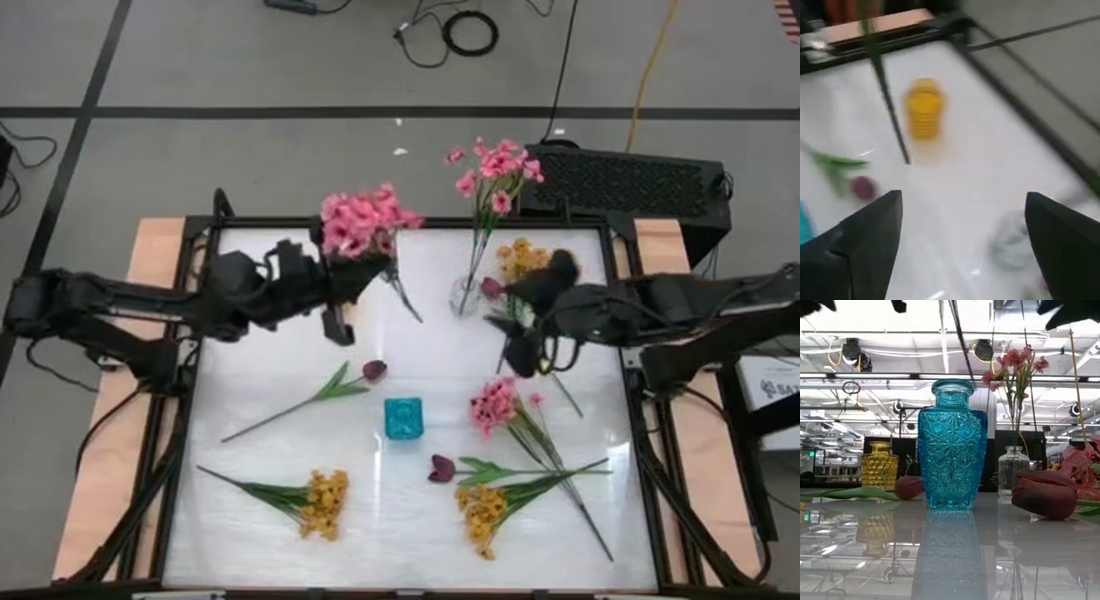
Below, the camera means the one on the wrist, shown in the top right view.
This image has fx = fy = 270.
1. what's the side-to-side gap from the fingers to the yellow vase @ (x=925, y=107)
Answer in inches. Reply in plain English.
The left/right displacement of the yellow vase @ (x=925, y=107) relative to the tool tip is 1.5 inches to the left.
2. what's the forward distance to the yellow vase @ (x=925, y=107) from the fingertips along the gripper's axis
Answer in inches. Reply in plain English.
The axial distance from the jaws to the yellow vase @ (x=925, y=107) is 13.9 inches.
